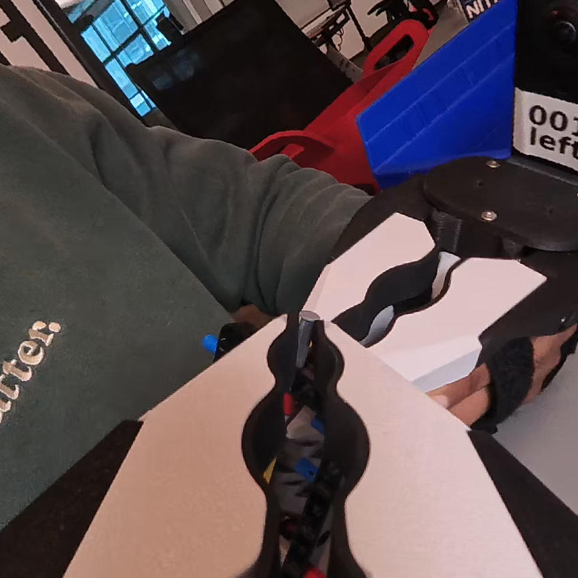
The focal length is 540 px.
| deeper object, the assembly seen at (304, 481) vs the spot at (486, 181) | The spot at (486, 181). |
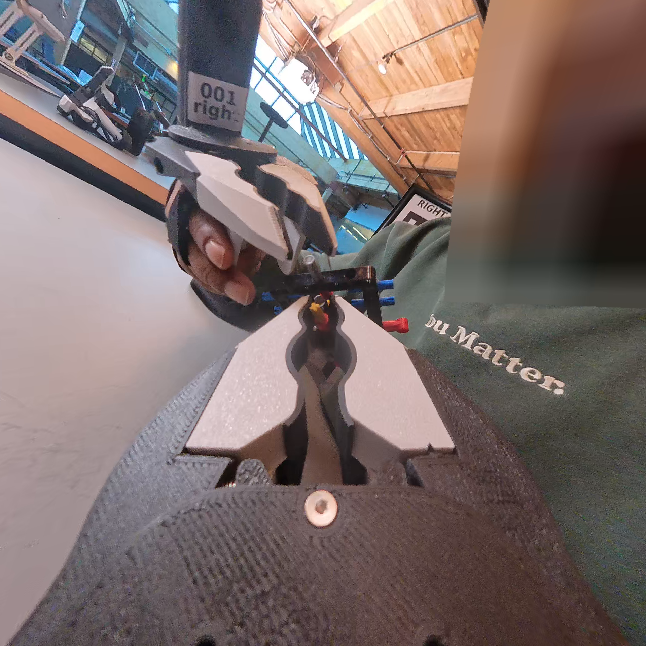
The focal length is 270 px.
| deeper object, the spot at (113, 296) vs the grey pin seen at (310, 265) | The spot at (113, 296). |
